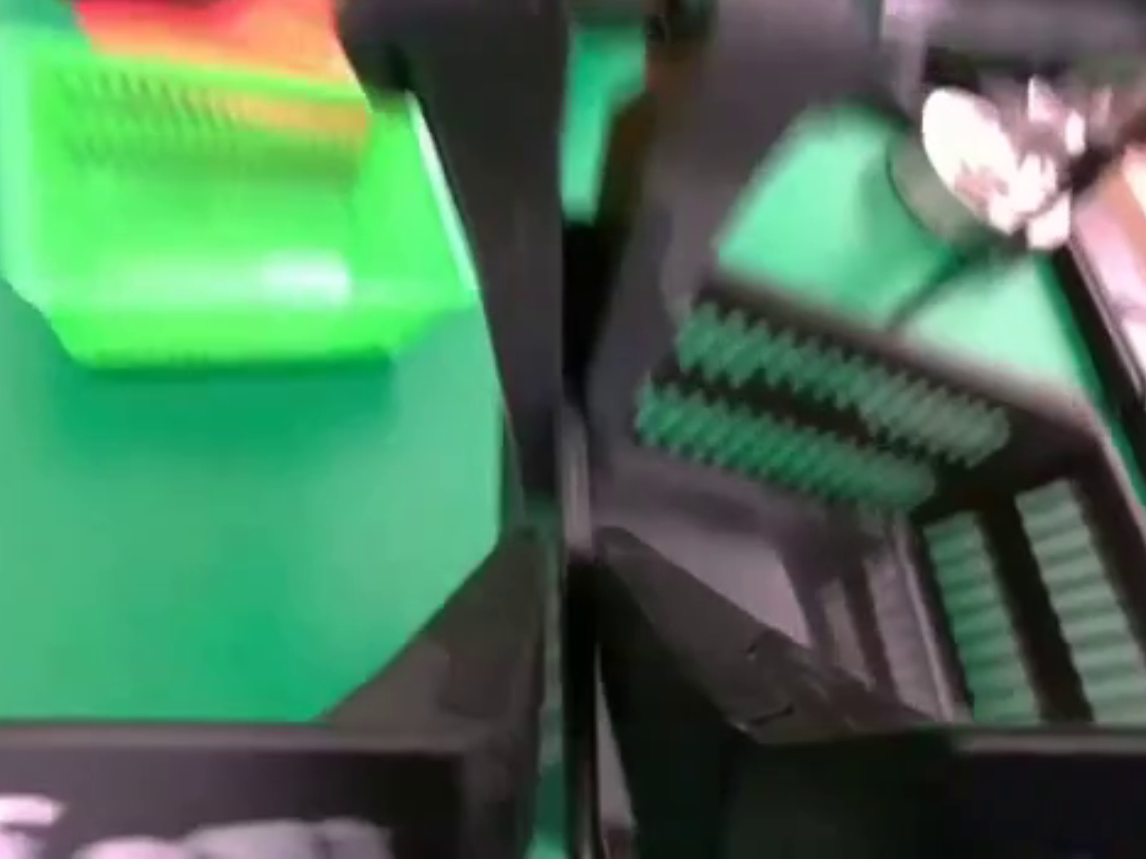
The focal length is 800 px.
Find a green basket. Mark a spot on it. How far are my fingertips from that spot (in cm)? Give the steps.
Where the fingertips would meet: at (565, 563), depth ≈ 10.9 cm
Green basket: at (229, 231), depth ≈ 33.7 cm
Forward = object depth - fingertip depth = 33.7 - 10.9 = 22.8 cm
Right of the fingertips ≈ -12.0 cm
Down from the fingertips ≈ -10.1 cm
Distance = sqrt(forward^2 + right^2 + down^2) = sqrt(22.8^2 + (-12.0)^2 + (-10.1)^2) = 27.7 cm
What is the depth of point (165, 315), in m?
0.270
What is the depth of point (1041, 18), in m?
0.116
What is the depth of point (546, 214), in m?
0.109
